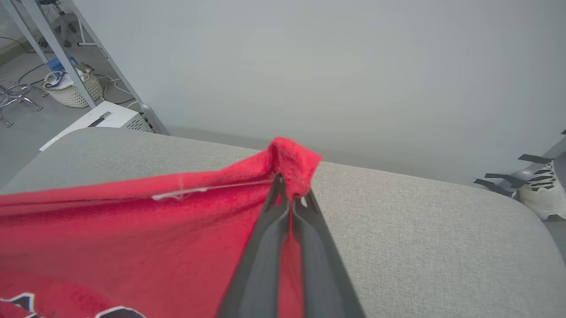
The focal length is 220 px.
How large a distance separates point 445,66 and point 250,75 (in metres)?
0.41

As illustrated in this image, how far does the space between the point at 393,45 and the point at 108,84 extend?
1.78 meters

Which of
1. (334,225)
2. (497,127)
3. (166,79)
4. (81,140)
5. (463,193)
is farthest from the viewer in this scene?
(166,79)

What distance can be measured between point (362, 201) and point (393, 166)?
331 mm

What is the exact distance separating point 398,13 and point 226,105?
0.48 meters

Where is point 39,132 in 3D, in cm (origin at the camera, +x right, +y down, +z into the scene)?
(-140.9, -14.9, 118.3)

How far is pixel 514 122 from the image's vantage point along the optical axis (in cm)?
41.7

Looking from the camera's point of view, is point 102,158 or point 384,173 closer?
point 384,173

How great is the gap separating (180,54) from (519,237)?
2.563 feet

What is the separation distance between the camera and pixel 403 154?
580 mm

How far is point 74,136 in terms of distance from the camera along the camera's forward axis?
0.54 metres

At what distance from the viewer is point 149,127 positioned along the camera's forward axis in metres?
0.99

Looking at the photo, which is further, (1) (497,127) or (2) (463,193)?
(1) (497,127)

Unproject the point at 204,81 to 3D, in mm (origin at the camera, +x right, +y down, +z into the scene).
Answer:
(-220, -217, 606)

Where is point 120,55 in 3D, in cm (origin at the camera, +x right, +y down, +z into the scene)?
(-48.8, -31.1, 63.7)

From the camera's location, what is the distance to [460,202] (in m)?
0.35

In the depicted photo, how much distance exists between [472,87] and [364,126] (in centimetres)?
22.0

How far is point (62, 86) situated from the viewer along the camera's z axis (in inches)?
46.59

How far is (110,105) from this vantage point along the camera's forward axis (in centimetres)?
97.2

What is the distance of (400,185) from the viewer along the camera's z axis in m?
0.38

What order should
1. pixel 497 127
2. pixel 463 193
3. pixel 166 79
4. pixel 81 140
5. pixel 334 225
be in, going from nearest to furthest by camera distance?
pixel 334 225 < pixel 463 193 < pixel 497 127 < pixel 81 140 < pixel 166 79

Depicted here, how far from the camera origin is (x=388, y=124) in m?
0.52

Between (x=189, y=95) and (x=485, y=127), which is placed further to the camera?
(x=189, y=95)
